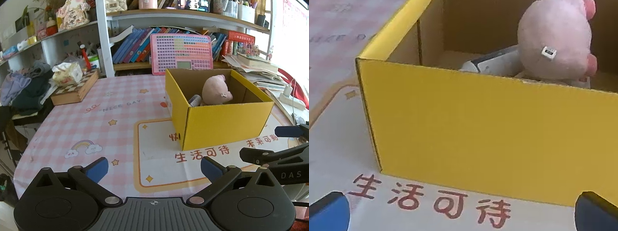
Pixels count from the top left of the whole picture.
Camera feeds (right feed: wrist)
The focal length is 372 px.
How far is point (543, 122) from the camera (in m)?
0.237
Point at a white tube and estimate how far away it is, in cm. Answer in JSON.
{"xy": [490, 63], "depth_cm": 39.0}
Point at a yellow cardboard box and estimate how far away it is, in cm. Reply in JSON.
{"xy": [532, 139], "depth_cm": 24.8}
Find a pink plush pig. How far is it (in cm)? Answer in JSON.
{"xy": [554, 39], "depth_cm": 30.9}
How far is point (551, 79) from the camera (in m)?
0.336
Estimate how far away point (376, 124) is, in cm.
27.7
